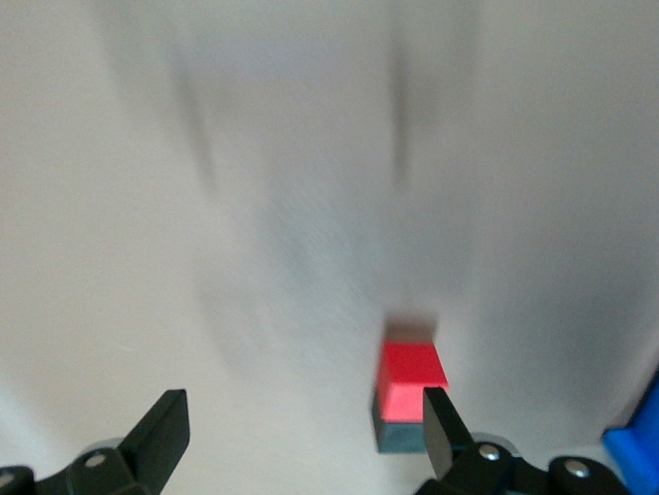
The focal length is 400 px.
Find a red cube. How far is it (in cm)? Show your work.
Position in the image: (412, 380)
Edges: (412, 342), (412, 422)
Apparent size = 422 - 342 = 80 px
Actual size ≈ 4.7 cm
Depth = focal length × actual size / apparent size = 400 × 4.7 / 80 = 23.5 cm
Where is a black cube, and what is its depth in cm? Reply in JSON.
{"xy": [396, 439], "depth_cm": 25.4}
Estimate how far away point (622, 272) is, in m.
0.24
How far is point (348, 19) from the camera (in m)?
0.16
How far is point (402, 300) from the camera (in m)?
0.24
